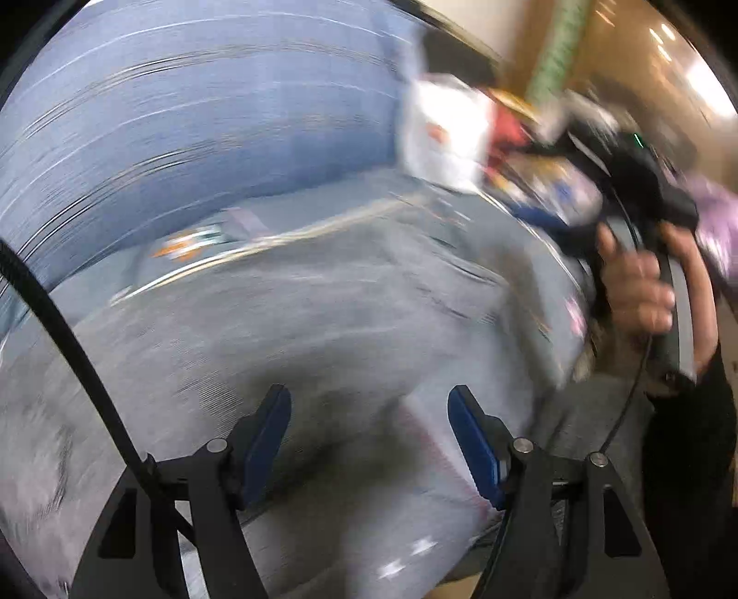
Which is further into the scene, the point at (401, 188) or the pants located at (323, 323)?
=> The point at (401, 188)
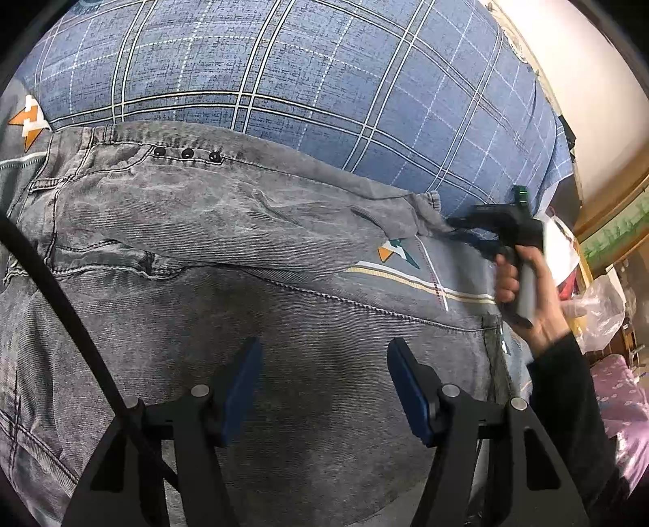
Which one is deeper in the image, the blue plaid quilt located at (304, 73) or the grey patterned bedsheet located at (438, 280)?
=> The grey patterned bedsheet
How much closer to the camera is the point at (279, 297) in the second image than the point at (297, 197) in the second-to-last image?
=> 6.6 inches
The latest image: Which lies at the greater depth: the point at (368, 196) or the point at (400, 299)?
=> The point at (368, 196)
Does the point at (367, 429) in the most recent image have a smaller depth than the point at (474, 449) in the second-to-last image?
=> No
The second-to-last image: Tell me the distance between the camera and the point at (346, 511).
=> ~5.4 inches
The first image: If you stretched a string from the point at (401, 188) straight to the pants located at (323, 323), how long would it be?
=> ~12.7 inches
